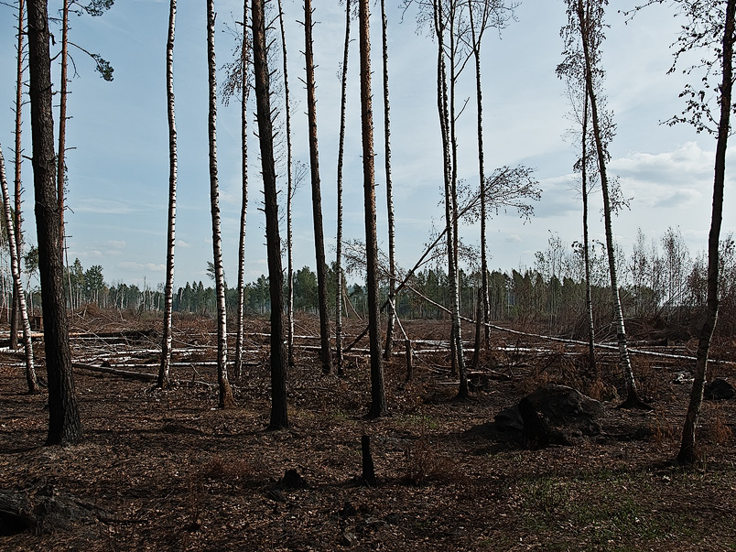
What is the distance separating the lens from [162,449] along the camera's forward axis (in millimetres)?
7186

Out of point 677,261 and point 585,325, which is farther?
point 677,261

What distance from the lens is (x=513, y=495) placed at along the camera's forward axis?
5.67m

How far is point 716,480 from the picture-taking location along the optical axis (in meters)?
5.97

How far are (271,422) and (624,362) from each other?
309 inches

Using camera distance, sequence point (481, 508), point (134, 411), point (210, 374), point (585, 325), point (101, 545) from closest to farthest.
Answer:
1. point (101, 545)
2. point (481, 508)
3. point (134, 411)
4. point (210, 374)
5. point (585, 325)

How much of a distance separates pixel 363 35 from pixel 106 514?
9.59 meters

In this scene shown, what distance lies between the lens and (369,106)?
33.4 ft

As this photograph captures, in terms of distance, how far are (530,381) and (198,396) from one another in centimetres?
855

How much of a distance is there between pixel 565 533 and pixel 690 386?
1140 centimetres

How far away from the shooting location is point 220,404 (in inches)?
416

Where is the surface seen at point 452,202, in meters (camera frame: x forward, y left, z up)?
(12.35, -2.14, 1.85)

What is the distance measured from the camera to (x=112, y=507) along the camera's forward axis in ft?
16.6

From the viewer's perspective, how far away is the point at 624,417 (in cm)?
989

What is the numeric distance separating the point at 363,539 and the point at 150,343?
15.4 m

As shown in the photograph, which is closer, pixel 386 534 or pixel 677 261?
pixel 386 534

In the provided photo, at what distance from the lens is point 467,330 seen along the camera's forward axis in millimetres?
32650

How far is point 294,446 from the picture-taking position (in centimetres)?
776

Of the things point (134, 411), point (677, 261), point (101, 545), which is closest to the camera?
point (101, 545)

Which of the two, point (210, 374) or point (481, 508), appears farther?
point (210, 374)

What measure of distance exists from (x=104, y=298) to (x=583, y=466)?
226 feet

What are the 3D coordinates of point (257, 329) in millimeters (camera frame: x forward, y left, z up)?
(22679, 5168, -2486)

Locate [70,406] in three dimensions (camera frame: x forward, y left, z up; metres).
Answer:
(6.81, 4.20, -1.85)
